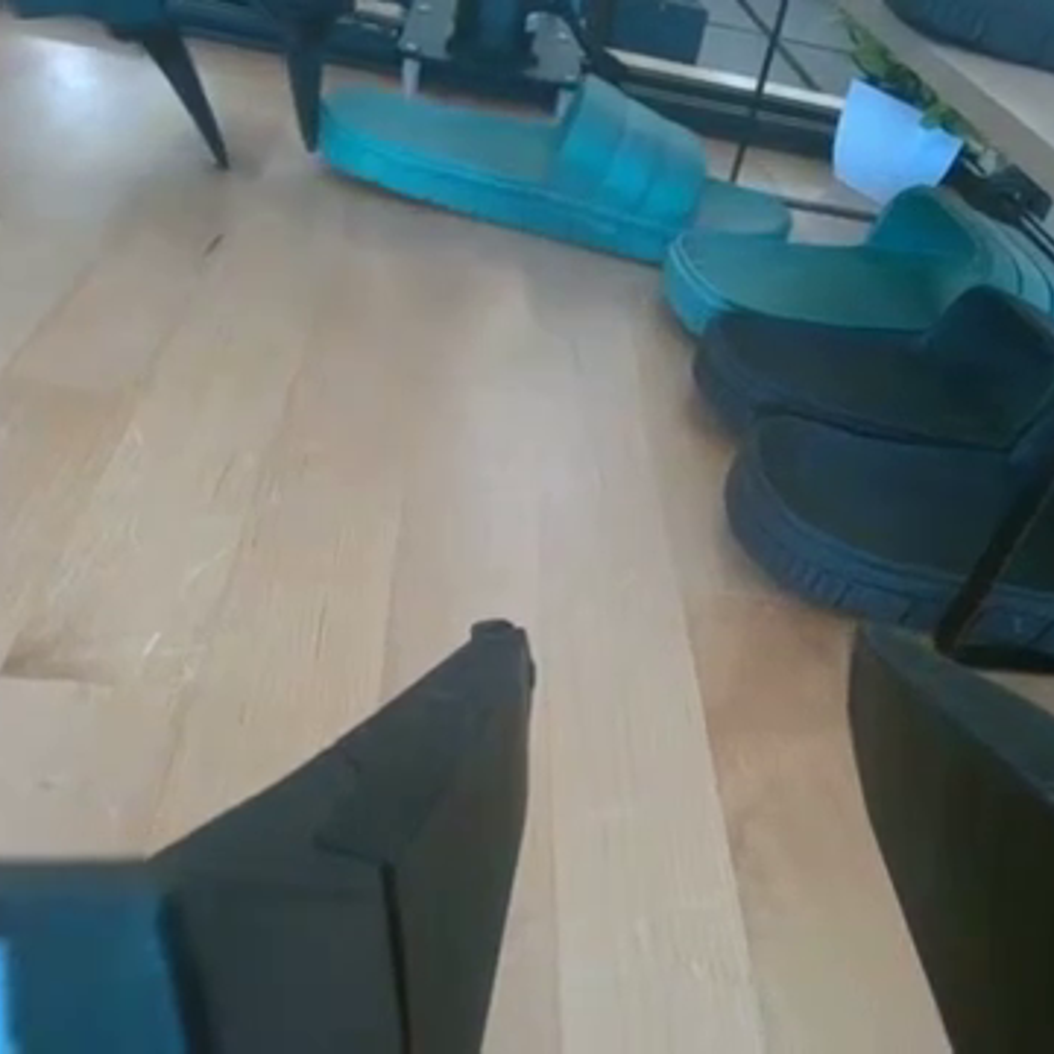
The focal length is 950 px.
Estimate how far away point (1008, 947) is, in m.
0.07
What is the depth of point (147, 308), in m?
0.39
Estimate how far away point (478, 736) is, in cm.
7.5
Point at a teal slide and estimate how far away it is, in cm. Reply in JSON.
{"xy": [595, 180], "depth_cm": 48.9}
